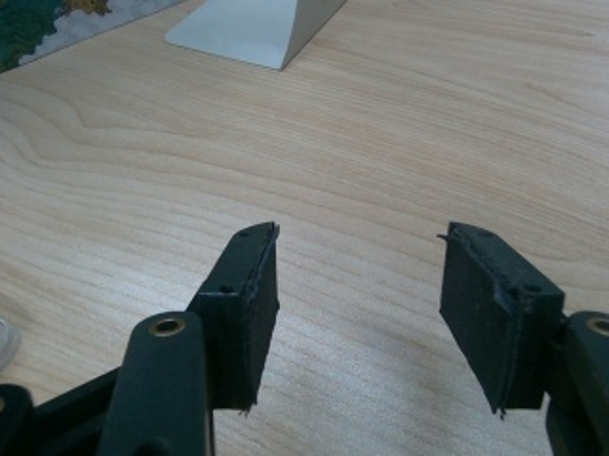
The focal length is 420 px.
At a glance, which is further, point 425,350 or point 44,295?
point 44,295

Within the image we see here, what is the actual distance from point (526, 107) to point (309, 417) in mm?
164

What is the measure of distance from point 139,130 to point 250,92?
5.6 cm

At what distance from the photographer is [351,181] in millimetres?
170

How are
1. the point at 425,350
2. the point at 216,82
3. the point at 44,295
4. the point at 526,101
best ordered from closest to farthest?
the point at 425,350 < the point at 44,295 < the point at 526,101 < the point at 216,82

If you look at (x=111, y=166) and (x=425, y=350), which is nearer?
(x=425, y=350)

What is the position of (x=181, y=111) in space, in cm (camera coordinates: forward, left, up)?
(20.7, 6.0, 5.8)

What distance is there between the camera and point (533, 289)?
6.8cm

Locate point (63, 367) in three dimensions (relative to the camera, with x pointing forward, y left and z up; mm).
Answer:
(137, 77, -45)

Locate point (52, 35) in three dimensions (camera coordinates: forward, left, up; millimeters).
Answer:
(247, 146, 112)

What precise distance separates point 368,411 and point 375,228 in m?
0.065

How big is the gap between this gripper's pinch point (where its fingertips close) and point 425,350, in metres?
0.042

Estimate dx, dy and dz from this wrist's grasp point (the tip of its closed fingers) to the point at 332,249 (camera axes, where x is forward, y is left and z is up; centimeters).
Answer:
(4.0, 0.5, -0.2)

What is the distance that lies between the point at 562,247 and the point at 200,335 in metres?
0.133

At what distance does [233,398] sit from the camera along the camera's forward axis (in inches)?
2.92

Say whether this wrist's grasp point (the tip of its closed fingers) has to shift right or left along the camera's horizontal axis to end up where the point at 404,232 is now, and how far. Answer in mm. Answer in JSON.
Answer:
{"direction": "right", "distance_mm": 22}

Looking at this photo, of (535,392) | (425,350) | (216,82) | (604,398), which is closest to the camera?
(604,398)

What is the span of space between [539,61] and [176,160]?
0.186 meters

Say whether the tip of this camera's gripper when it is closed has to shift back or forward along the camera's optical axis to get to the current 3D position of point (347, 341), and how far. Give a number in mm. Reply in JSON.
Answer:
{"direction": "forward", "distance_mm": 20}

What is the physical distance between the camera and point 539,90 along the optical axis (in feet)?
0.627

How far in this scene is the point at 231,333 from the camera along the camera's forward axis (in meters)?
0.071

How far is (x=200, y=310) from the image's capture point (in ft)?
0.232

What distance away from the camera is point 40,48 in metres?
0.247

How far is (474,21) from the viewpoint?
23.0cm

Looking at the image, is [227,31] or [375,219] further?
[227,31]

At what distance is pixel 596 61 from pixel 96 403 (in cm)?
25.1

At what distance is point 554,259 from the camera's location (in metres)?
0.139
